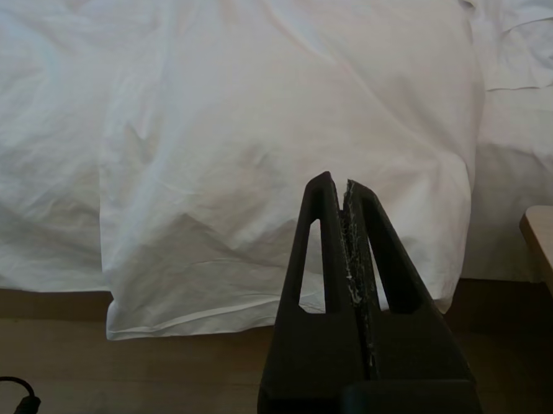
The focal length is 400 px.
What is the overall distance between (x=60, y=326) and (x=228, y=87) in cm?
77.1

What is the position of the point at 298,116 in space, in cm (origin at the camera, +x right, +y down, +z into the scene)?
(2.1, -8.5, 37.9)

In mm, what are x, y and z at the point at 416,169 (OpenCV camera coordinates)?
(136, -36, 380)

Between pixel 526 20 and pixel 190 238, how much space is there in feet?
1.595

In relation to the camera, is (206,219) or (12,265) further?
(12,265)

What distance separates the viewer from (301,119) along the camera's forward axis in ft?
1.241

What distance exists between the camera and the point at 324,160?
370mm

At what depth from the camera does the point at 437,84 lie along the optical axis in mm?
397

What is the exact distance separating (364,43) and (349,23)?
35 millimetres

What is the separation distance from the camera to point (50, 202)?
0.463m

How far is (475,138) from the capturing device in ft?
1.339

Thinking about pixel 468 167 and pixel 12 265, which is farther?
pixel 12 265

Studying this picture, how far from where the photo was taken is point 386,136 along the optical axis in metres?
0.384

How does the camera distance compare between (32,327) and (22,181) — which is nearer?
(22,181)

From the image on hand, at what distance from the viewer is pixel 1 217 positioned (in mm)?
490

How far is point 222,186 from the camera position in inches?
15.13

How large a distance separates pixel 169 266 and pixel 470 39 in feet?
1.337

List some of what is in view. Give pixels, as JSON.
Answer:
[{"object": "black cable", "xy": [1, 378]}]
